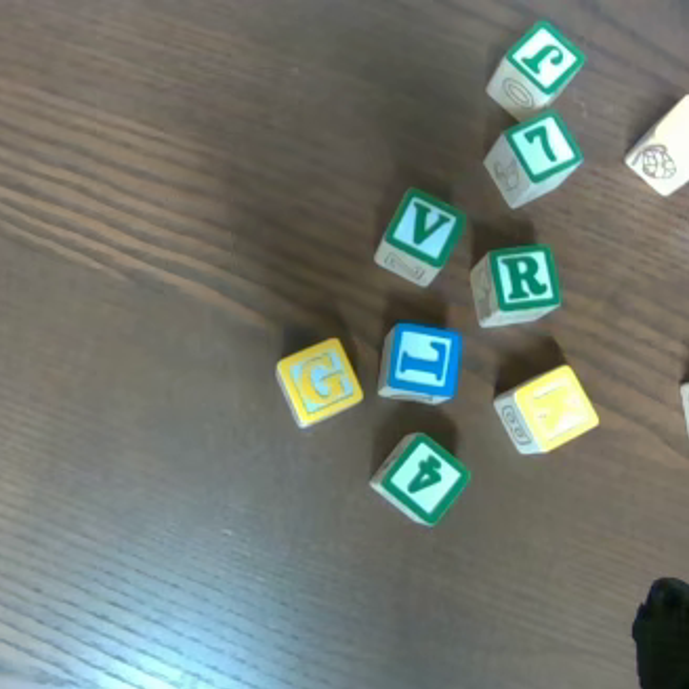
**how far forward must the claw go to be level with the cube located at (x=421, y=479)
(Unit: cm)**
17.9 cm

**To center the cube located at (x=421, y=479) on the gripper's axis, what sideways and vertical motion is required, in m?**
0.052 m right, then 0.099 m down

